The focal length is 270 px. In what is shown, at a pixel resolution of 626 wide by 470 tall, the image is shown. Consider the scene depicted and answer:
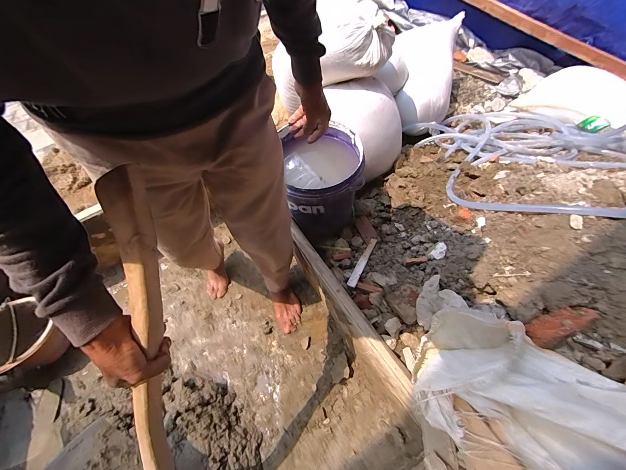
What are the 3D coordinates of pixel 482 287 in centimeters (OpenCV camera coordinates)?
(38.4, 11.8, 60.7)

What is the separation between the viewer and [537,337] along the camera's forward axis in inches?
19.30

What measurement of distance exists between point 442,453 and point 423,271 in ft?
1.348

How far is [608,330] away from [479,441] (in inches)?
12.03

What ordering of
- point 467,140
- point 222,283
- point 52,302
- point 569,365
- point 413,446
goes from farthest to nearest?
point 467,140 → point 222,283 → point 413,446 → point 569,365 → point 52,302

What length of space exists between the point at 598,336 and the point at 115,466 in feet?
3.315

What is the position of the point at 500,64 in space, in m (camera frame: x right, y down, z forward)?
(1.057, -0.964, 1.512)

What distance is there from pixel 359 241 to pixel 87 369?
1.087m

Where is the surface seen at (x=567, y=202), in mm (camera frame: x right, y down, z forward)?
(622, -80, 653)

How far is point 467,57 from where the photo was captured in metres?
1.605

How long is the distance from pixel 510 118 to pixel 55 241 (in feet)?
5.427

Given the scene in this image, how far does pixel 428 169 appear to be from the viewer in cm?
111.4

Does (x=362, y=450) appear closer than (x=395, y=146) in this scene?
Yes

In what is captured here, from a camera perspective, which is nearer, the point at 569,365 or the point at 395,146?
the point at 569,365

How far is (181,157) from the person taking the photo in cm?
38.3

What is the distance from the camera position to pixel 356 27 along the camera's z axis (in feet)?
2.792

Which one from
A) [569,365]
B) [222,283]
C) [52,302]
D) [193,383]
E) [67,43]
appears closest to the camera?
[67,43]

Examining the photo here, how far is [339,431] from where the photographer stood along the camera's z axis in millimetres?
779

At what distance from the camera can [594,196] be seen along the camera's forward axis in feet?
2.051

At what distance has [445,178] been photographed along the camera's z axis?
1.076 meters

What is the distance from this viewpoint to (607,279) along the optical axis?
1.686 feet

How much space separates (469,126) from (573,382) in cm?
121.7

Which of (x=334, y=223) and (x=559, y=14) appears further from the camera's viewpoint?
(x=559, y=14)
